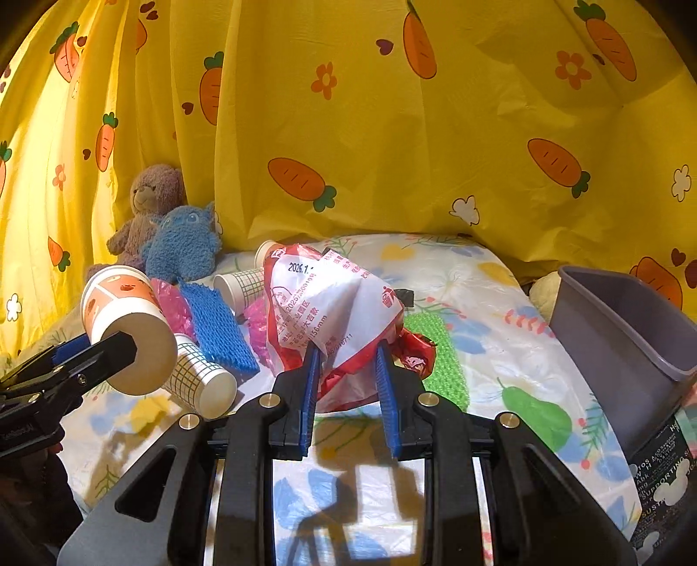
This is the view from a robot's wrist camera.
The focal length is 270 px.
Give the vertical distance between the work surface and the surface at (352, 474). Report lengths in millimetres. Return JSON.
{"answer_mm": 0}
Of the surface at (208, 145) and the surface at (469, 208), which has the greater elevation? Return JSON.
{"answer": "surface at (208, 145)"}
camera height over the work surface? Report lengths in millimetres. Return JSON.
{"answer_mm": 207}
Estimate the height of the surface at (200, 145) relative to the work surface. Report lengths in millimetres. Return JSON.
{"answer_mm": 264}
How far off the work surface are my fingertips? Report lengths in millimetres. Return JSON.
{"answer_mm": 110}
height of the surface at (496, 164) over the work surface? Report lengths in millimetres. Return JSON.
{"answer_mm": 166}
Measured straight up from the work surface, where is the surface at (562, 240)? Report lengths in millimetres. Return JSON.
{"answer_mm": 21}
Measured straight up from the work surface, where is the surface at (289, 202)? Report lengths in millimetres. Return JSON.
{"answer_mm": 86}
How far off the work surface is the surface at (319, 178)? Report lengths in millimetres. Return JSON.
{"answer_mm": 133}
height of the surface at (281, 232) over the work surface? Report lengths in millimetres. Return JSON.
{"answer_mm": 32}
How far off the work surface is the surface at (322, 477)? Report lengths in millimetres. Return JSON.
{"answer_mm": 0}
